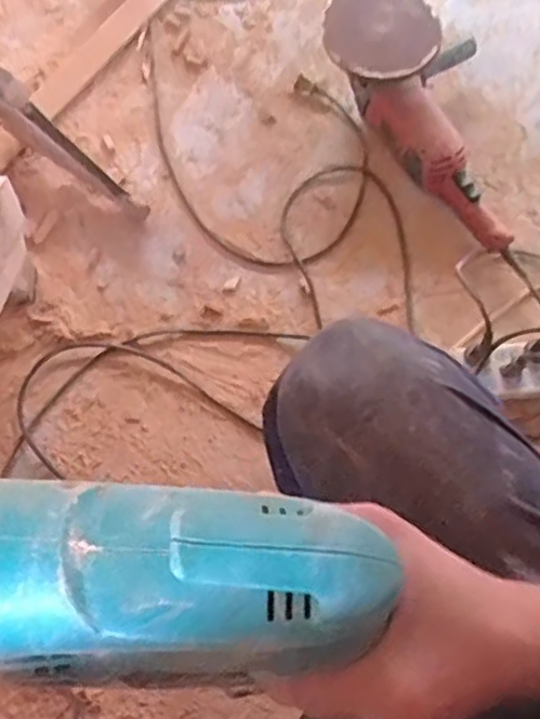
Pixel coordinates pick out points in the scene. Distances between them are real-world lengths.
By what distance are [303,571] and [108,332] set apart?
87.3 centimetres

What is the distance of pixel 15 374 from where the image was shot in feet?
3.342

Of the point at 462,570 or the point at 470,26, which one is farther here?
the point at 470,26

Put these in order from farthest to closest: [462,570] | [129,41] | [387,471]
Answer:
[129,41], [387,471], [462,570]

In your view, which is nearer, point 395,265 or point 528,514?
point 528,514

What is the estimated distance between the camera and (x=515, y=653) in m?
0.282

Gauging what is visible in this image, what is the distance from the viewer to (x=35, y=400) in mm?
1009

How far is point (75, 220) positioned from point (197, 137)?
0.241 m

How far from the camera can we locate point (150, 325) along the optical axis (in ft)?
3.471

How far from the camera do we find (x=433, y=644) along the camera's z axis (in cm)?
27.0

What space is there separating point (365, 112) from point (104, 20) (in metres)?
0.479

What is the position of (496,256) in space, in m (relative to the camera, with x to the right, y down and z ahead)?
(0.316, -0.142, 1.061)

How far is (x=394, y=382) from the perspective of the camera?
42.4cm

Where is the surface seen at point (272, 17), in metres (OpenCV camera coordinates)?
(0.001, -0.561, 1.250)

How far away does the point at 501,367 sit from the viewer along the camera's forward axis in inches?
41.59

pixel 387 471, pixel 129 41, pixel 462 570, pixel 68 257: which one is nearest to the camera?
pixel 462 570

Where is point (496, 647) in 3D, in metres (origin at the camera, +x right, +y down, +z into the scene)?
(0.088, 0.112, 0.280)

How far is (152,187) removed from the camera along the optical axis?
3.740 feet

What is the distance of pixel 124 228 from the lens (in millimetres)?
1105

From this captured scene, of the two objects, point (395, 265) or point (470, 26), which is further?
point (470, 26)

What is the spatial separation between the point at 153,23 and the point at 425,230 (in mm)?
584

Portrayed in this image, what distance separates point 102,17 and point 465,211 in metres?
0.693

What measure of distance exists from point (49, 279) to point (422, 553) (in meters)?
0.893
